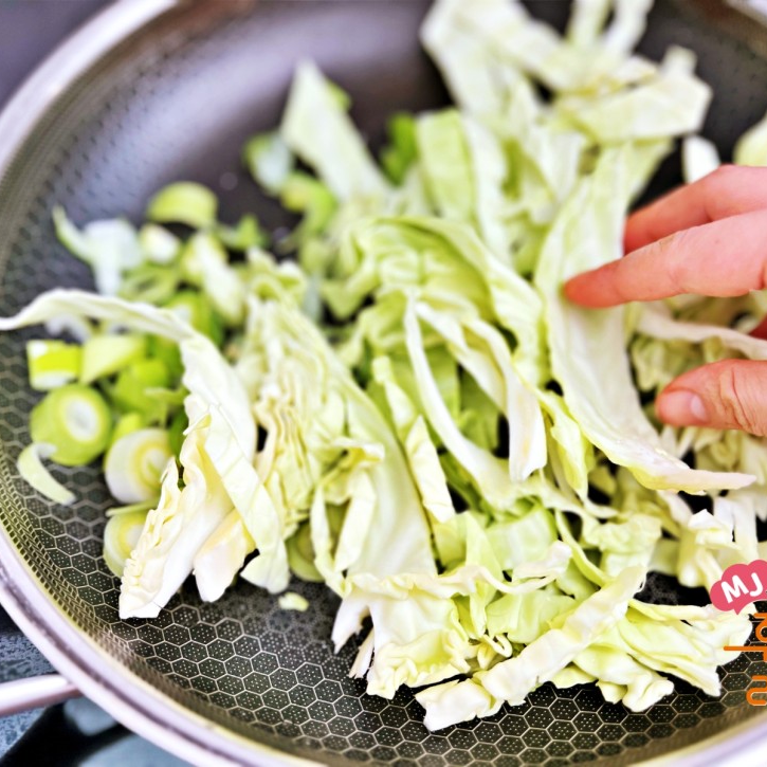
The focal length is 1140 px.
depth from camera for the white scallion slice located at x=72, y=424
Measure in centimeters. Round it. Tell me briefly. The depth of the white scallion slice located at x=72, y=424 is 33 cm.
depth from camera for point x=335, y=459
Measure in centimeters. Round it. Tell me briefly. The depth of point x=335, y=459 is 33 cm.
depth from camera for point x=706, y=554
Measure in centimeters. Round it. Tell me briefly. The depth of point x=706, y=554 is 30 cm.
